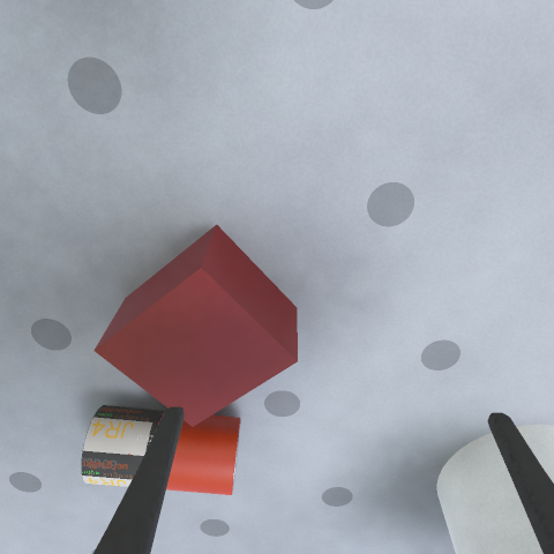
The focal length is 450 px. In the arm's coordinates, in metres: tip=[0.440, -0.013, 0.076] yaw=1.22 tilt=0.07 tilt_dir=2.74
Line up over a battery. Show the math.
Battery: at (132, 436)
Where the gripper would land: (320, 280)
Gap right in the picture ≈ -0.061 m
Gap up in the picture ≈ -0.050 m
Picture right, in the arm's axes = (cos(yaw), sin(yaw)) = (cos(1.22), sin(1.22)) = (0.344, 0.939)
Picture up, in the arm's axes = (-sin(yaw), cos(yaw)) = (-0.939, 0.344)
Move = gap right · picture right + gap up · picture up = -0.061 · (0.344, 0.939) + (-0.050) · (-0.939, 0.344) = (0.026, -0.074) m
New position = tip + move = (0.440, -0.013) + (0.026, -0.074) = (0.466, -0.087) m
Distance to move = √(0.026² + (-0.074)²) = 0.078 m
Lined up before moving (within 0.02 m)? 0.078 ≥ 0.02, so no
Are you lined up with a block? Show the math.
Block: at (203, 329)
Where the gripper would land: (320, 280)
Gap right in the picture ≈ -0.032 m
Gap up in the picture ≈ 0.000 m
Picture right, in the arm's axes = (cos(yaw), sin(yaw)) = (cos(1.22), sin(1.22)) = (0.344, 0.939)
Picture up, in the arm's axes = (-sin(yaw), cos(yaw)) = (-0.939, 0.344)
Move = gap right · picture right + gap up · picture up = -0.032 · (0.344, 0.939) + 0.000 · (-0.939, 0.344) = (-0.011, -0.030) m
New position = tip + move = (0.440, -0.013) + (-0.011, -0.030) = (0.429, -0.043) m
Distance to move = √((-0.011)² + (-0.030)²) = 0.032 m
Lined up (within 0.02 m)? 0.032 ≥ 0.02, so no
